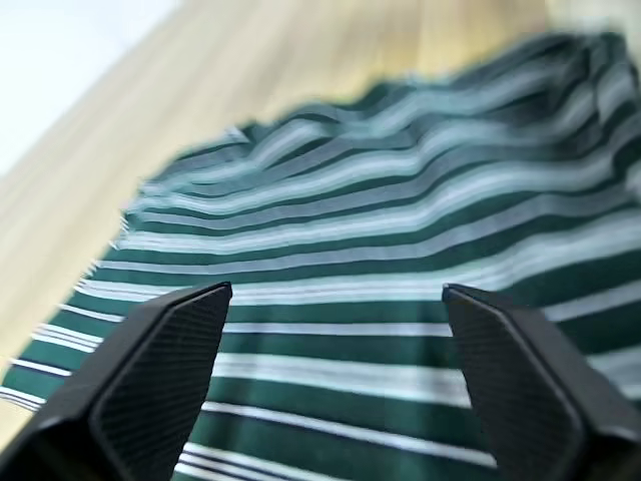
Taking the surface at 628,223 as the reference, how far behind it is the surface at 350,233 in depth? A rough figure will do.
5 cm
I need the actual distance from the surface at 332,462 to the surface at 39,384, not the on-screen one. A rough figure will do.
21 cm
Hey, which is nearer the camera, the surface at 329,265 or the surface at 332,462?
the surface at 332,462
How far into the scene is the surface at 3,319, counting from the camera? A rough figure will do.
28 cm
